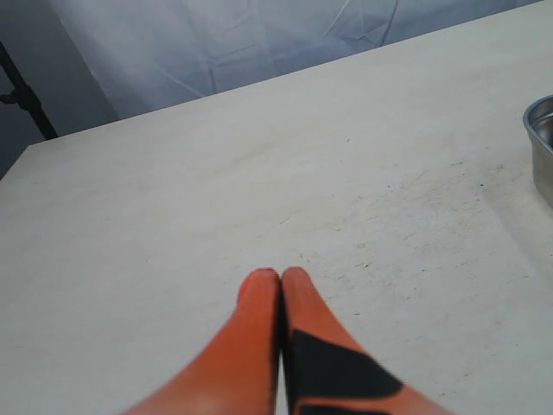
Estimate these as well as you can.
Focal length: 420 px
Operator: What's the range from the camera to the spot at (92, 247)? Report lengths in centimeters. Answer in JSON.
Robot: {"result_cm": 43.4}
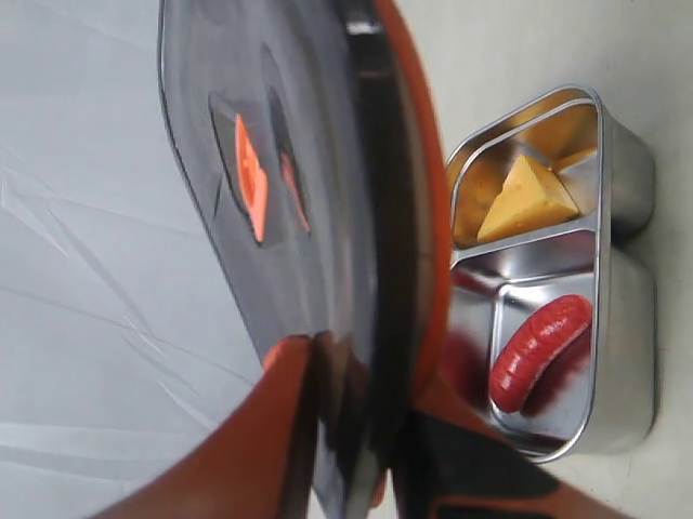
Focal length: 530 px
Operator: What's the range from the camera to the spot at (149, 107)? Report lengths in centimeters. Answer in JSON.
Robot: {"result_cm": 69.9}
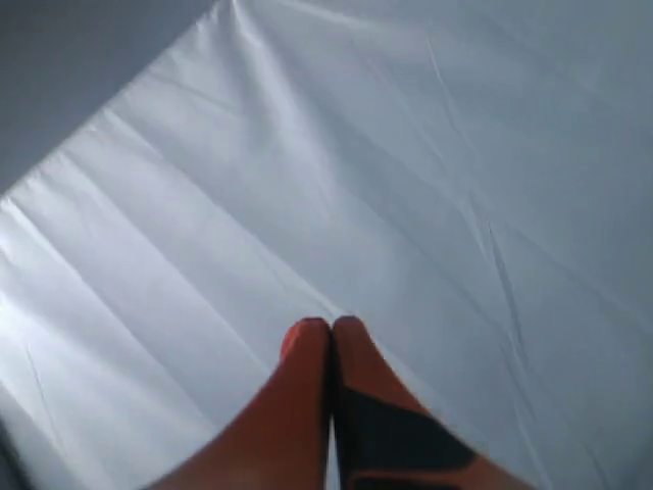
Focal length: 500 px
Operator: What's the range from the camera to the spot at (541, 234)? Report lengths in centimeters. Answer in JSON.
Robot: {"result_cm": 53.9}
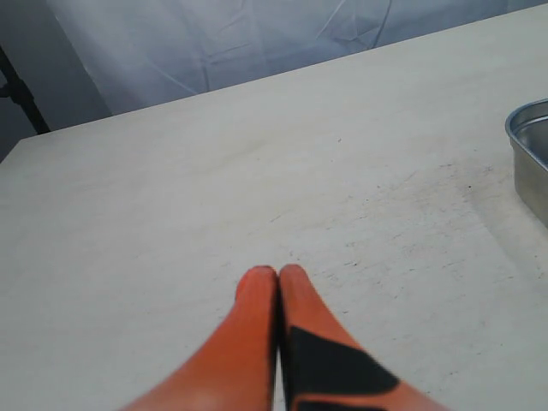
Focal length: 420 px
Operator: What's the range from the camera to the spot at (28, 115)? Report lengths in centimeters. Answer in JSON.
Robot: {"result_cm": 72.2}
